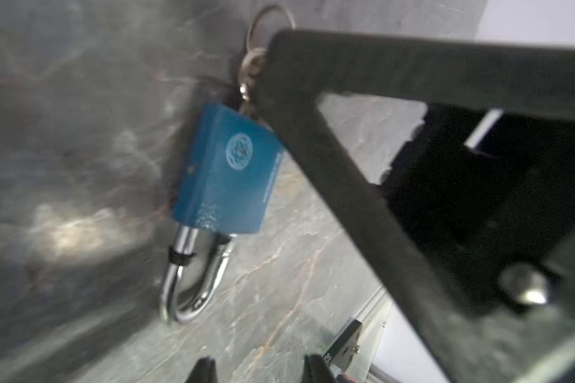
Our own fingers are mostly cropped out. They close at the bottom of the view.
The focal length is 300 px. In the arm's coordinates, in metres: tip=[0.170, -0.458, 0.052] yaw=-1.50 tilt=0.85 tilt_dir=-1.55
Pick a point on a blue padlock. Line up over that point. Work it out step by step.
Blue padlock: at (236, 150)
Where the gripper would land: (182, 316)
Offset right in the image ≈ 0.020 m
Offset up in the image ≈ 0.060 m
Image right, in the arm's axes = (cos(yaw), sin(yaw)) = (cos(-1.50), sin(-1.50)) = (0.071, -0.997)
Image up, in the arm's axes = (-sin(yaw), cos(yaw)) = (0.997, 0.071)
Move = offset right × image right + offset up × image up = 0.020 × (0.071, -0.997) + 0.060 × (0.997, 0.071) = (0.061, -0.016) m
Goal = tip + move = (0.170, -0.458) + (0.061, -0.016) = (0.231, -0.474) m
Length of the move = √(0.061² + (-0.016)²) = 0.063 m
Already lined up (within 0.02 m)? 0.063 ≥ 0.02, so no
